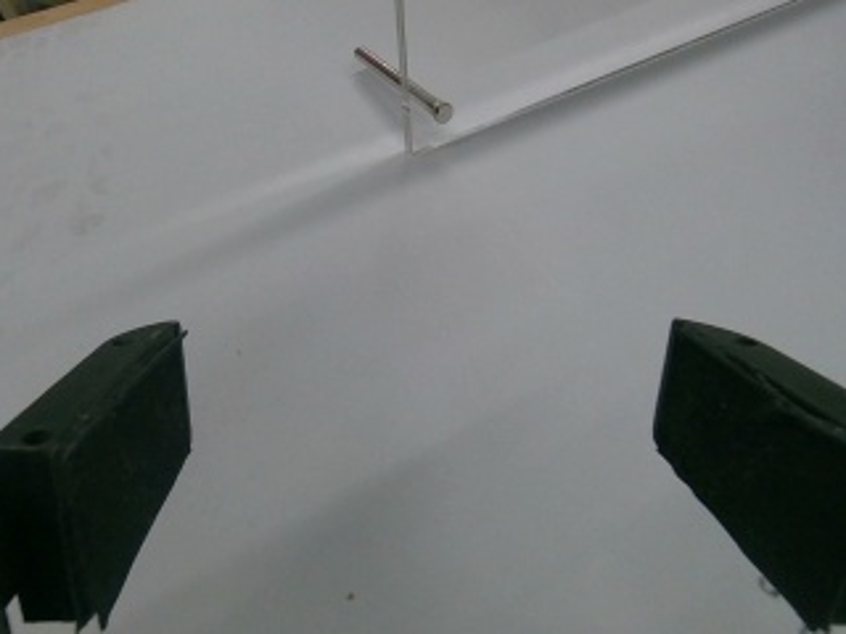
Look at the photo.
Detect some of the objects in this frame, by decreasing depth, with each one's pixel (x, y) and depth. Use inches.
clear acrylic panel: [471, 67], 10.4 in
silver metal bolt: [434, 106], 9.0 in

